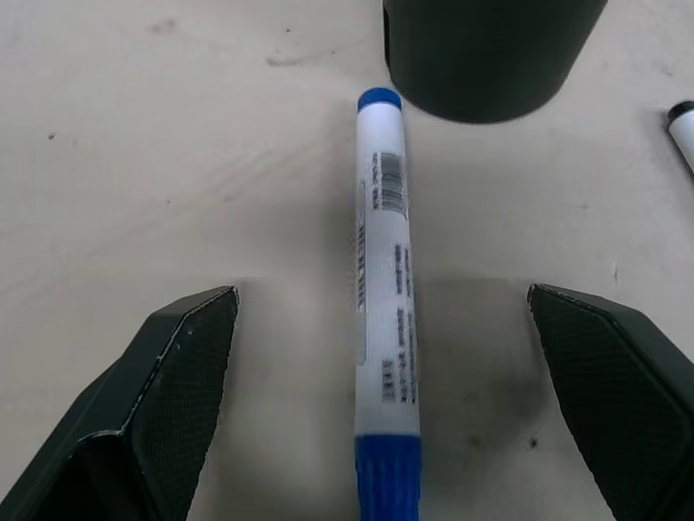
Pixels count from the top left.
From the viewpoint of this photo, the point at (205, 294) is 8.9 cm away.
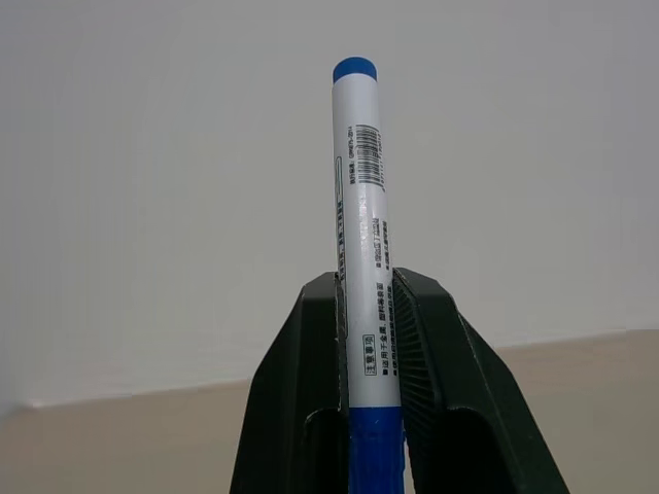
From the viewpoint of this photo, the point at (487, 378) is 6.3 cm away.
